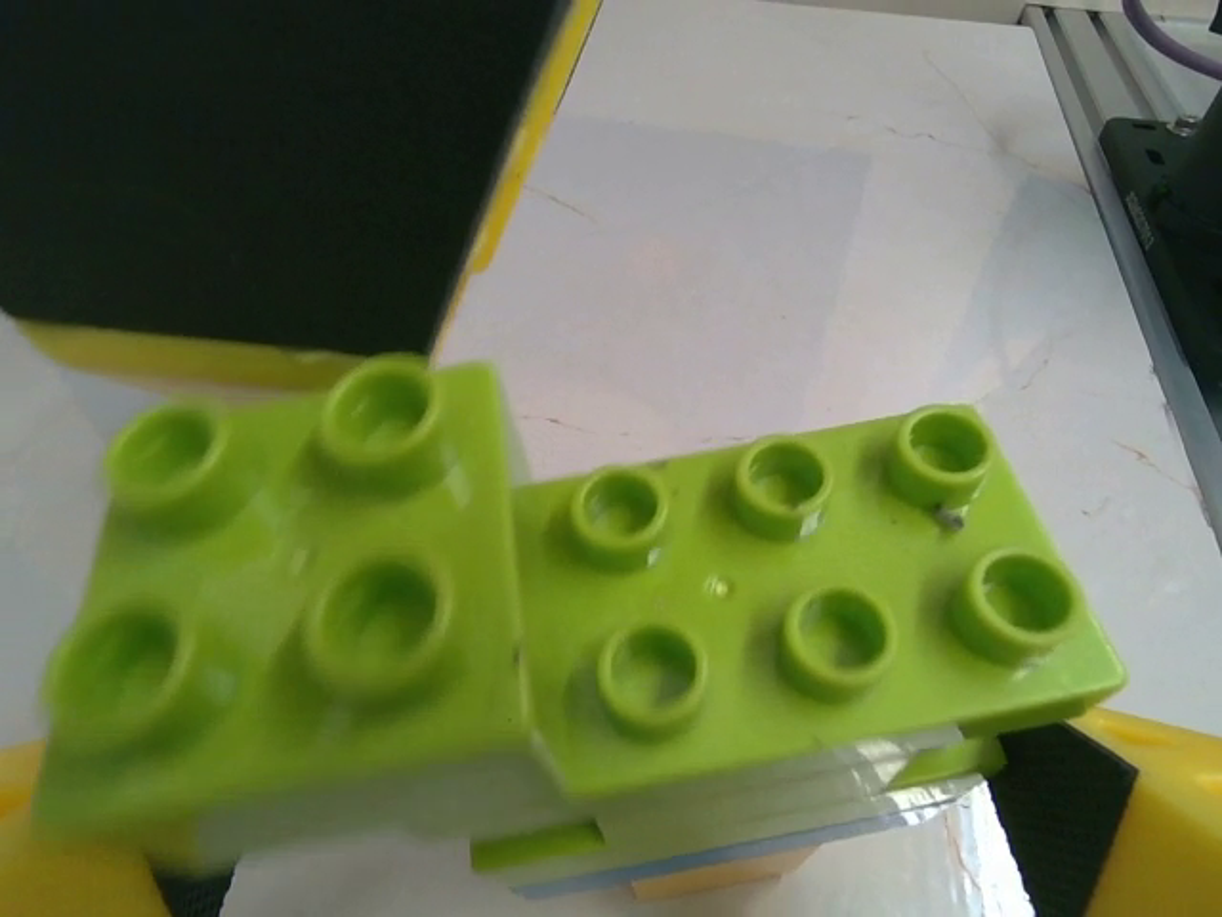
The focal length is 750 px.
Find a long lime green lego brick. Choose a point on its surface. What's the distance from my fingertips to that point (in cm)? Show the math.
Where the fingertips would meet: pixel (624, 736), depth ≈ 9.4 cm
Long lime green lego brick: pixel (787, 597), depth ≈ 6.7 cm
Ahead = object depth - fingertip depth = 6.7 - 9.4 = -2.7 cm
Right of the fingertips ≈ 1.4 cm
Down from the fingertips ≈ -2.2 cm
Distance = √(ahead² + right² + down²) = √((-2.7)² + 1.4² + (-2.2)²) = 3.8 cm
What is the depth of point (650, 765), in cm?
6.1
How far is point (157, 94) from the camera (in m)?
0.05
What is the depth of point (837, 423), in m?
0.24
